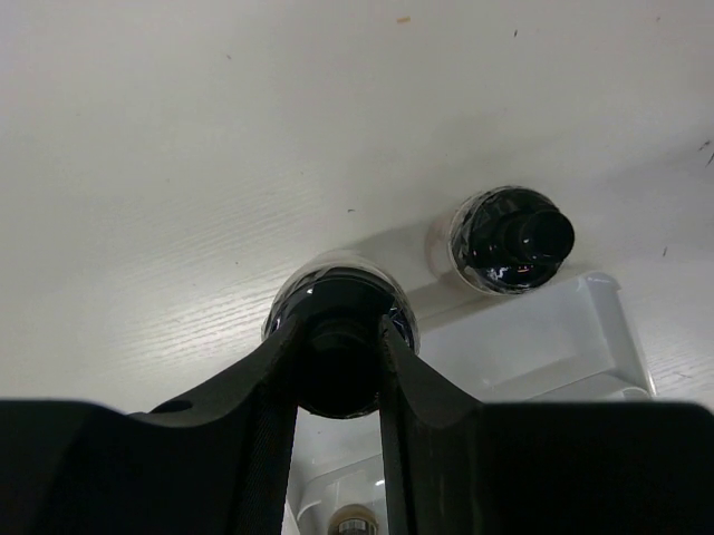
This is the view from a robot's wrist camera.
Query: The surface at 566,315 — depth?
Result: ~13.2 inches
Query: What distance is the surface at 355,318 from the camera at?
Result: ~6.0 inches
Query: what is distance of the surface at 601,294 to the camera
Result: ~13.2 inches
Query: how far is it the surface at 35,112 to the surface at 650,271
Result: ~19.4 inches
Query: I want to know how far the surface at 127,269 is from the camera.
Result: ~13.3 inches
